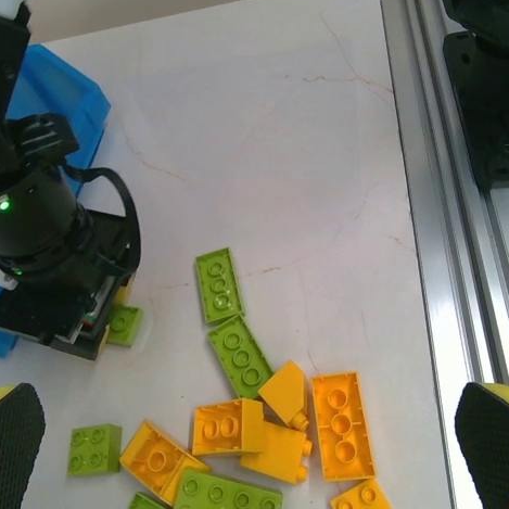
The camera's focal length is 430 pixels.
Could you tell me the side and height adjustment to line the gripper up with the small green square at pixel 96,444? Reply in plain English.
Just 10.7 cm to the left and 18.9 cm down.
would 34 cm of forward travel leave the gripper short of the small green square at pixel 96,444
Answer yes or no.
no
fingertips—the green brick at pixel 243,361 distance? Reply in plain English.
Close to 23.4 cm.
